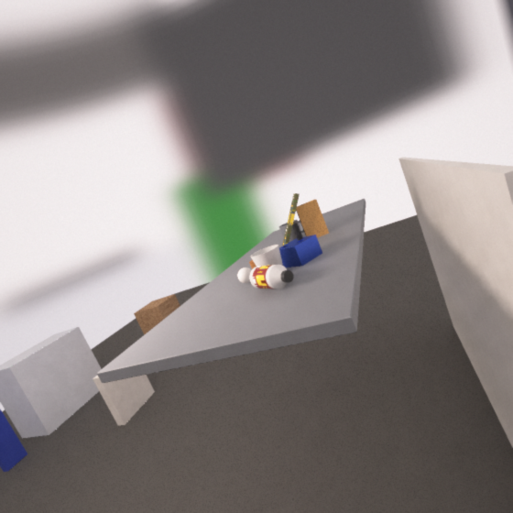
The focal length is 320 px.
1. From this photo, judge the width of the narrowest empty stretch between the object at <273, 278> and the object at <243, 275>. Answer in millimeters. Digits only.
107
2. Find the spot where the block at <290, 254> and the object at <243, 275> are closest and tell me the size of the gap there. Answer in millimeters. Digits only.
94
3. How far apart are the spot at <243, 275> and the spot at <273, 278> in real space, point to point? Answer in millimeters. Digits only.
223
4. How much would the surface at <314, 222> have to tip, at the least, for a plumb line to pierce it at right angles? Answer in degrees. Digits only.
90
